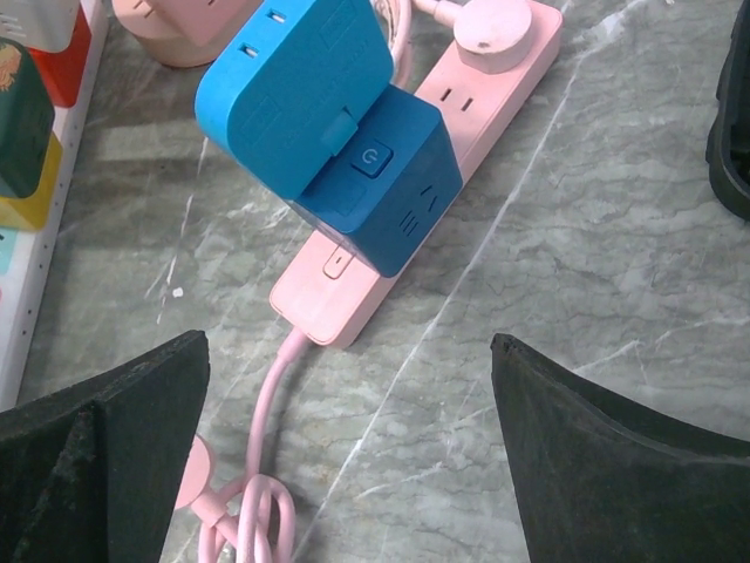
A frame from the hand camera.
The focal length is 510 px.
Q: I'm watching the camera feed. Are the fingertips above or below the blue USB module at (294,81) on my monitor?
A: below
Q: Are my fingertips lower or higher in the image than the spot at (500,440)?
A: higher
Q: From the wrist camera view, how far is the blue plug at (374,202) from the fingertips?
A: 59 millimeters
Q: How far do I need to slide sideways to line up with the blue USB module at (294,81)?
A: left 17 millimeters
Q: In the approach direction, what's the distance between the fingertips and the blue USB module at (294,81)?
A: 64 millimeters
